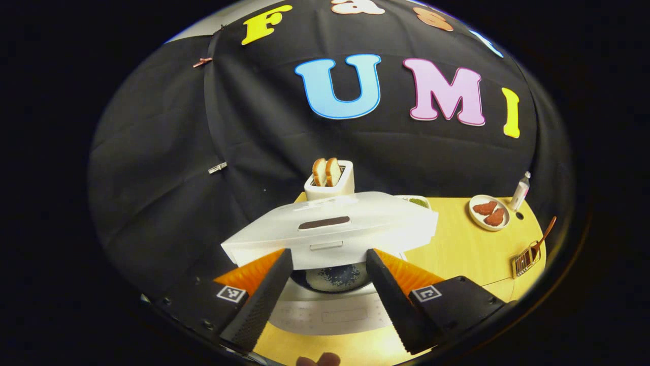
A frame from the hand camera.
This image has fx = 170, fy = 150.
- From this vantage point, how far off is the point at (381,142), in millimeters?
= 565
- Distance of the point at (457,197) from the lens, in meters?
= 0.573
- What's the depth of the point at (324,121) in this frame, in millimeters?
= 575
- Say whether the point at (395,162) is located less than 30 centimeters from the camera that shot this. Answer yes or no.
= no
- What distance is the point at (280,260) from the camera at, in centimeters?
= 12.7
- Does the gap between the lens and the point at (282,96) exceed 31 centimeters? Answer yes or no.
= yes
